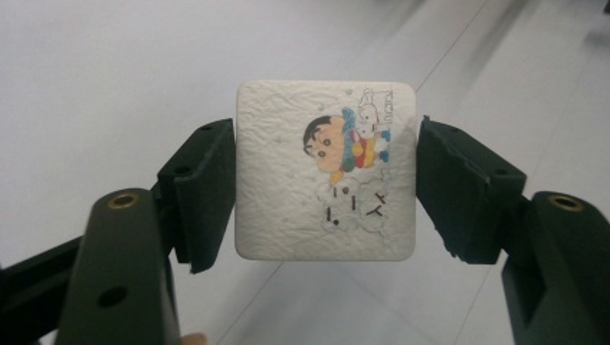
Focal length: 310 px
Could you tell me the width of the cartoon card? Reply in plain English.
I'd put it at 5.1 centimetres.

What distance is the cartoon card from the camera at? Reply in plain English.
It's roughly 8.7 centimetres from the lens.

